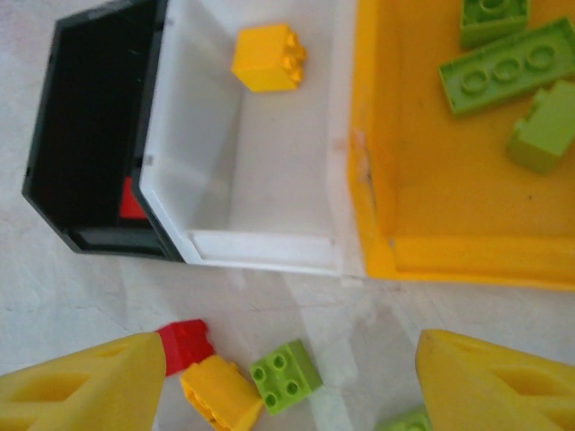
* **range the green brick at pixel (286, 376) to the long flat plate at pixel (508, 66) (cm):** 21.3
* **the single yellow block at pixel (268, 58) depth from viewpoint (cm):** 23.6
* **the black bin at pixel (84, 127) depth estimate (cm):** 28.7
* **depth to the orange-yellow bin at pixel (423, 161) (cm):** 20.6
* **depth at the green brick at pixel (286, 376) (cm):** 20.7
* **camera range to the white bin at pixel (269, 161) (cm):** 25.8
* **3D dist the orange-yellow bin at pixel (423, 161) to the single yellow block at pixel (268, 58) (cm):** 12.1
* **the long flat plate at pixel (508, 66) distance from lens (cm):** 18.8
